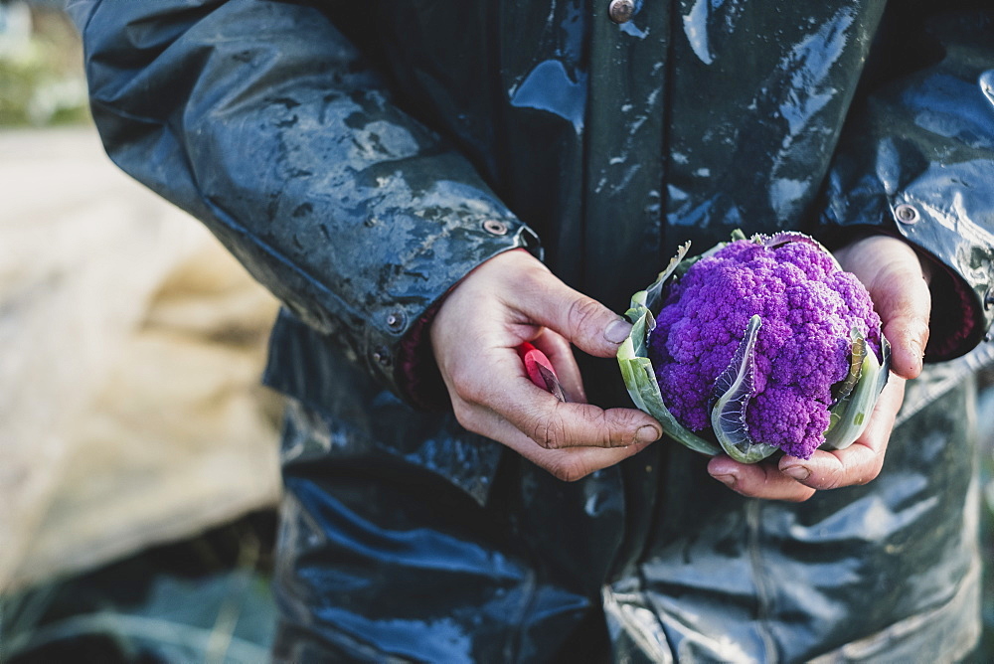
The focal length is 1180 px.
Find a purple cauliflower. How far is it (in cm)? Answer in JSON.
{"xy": [760, 348], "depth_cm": 55.2}
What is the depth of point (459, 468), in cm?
63.1
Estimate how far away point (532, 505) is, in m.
0.643
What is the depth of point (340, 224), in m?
0.592
